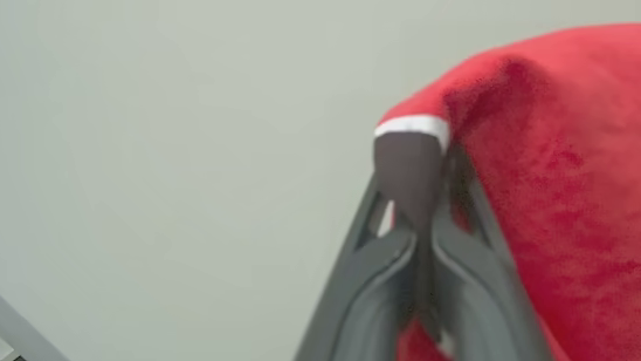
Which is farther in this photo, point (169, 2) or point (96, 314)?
point (96, 314)

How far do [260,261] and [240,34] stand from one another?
0.204m

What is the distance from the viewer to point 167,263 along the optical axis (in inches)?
20.75

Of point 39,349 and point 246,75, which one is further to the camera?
point 39,349

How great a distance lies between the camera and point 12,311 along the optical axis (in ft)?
1.722

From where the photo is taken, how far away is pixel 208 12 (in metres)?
0.463

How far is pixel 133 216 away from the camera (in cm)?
51.0

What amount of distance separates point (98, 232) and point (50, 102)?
11.4 centimetres

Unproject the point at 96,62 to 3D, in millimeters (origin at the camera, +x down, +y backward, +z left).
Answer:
(-93, -466, 174)

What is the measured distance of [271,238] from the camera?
20.92 inches

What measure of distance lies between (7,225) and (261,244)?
203 millimetres

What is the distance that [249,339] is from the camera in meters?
0.561

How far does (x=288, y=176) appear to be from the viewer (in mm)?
514

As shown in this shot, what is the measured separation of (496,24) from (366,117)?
14.6 centimetres

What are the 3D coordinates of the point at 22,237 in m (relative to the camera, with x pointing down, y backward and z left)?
(0.045, -0.505, 0.241)

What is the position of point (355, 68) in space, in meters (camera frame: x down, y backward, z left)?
(-0.097, -0.491, -0.030)

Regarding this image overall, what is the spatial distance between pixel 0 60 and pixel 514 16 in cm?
42.2

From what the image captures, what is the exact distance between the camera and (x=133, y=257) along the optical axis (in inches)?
20.55

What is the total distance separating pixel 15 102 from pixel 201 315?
0.777 feet

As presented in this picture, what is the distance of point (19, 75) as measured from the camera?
1.522 feet
